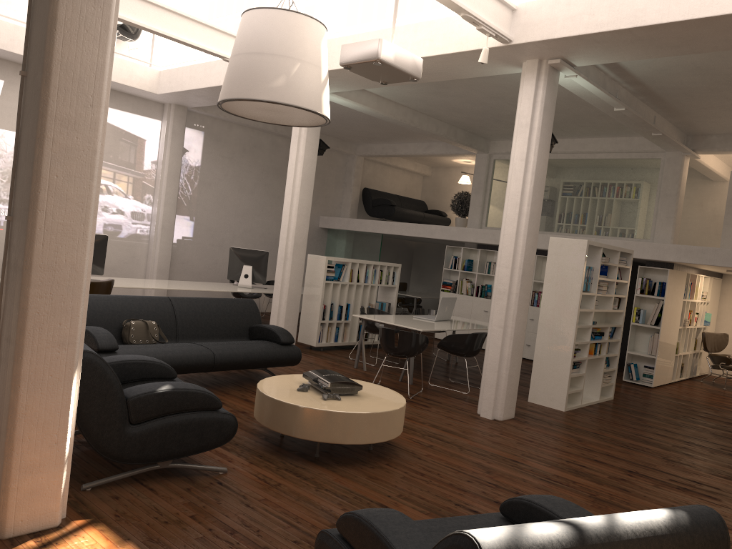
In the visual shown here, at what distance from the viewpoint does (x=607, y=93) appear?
380 inches

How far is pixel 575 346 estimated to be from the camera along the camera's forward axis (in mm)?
10110

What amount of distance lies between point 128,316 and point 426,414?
4227 mm

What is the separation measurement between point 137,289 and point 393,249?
375 inches

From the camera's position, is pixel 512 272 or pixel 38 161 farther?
pixel 512 272

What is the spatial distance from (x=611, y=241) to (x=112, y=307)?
994 cm

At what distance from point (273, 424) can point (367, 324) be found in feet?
19.0

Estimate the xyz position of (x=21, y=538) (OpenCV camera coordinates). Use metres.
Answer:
(-2.25, 1.72, 4.13)

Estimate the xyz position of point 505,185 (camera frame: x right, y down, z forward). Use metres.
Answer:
(3.58, -2.29, 16.33)

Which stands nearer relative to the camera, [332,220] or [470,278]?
[470,278]

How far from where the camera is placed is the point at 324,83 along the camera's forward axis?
7535mm

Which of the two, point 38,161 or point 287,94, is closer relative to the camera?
point 38,161

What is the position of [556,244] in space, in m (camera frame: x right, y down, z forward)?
(3.05, -0.49, 10.14)

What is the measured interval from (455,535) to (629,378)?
12.5 meters

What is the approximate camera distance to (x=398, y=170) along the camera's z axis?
21805 mm

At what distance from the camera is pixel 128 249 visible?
14913mm

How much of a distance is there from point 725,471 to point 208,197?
12.9 meters

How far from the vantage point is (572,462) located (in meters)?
7.28

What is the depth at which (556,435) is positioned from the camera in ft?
27.5

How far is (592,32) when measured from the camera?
7427 mm

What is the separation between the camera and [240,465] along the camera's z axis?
5.93 m

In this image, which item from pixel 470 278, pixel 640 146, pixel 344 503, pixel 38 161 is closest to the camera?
pixel 38 161

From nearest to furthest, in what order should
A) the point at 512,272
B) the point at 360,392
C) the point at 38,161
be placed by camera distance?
the point at 38,161, the point at 360,392, the point at 512,272
